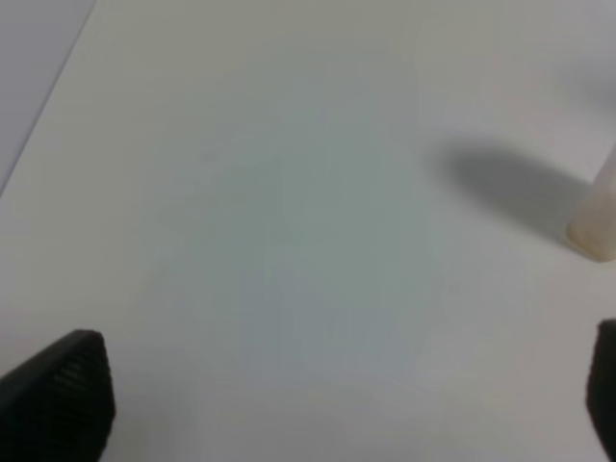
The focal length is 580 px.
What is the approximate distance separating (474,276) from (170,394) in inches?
8.38

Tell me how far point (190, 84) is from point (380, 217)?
0.749 ft

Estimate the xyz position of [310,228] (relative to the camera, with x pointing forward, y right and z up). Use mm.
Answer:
(434, 3, -1)

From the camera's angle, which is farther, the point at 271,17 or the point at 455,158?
the point at 271,17

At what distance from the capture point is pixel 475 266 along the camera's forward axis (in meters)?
0.408

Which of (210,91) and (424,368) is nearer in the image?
(424,368)

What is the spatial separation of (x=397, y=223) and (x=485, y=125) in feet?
0.444

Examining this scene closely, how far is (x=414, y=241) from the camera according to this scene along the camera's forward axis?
16.68 inches

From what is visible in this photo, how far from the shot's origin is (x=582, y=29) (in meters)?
0.585

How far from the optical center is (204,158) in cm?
48.3

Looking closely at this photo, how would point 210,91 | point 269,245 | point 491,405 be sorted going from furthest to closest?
1. point 210,91
2. point 269,245
3. point 491,405

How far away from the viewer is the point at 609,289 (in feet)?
1.292

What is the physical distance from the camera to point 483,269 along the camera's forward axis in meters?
0.407

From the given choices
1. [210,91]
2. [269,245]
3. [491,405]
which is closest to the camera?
[491,405]

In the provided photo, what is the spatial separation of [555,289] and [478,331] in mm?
65

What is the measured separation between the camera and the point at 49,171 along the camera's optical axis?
0.478m

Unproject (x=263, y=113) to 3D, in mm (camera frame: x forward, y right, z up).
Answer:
(514, -38, 101)

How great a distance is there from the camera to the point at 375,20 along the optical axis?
23.55 inches

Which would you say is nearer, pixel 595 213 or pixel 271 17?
pixel 595 213

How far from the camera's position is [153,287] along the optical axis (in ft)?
1.328

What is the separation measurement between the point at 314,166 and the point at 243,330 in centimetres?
15.6

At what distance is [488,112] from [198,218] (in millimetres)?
265

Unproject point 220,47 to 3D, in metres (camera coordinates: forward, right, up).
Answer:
(0.574, -0.084, 0.175)
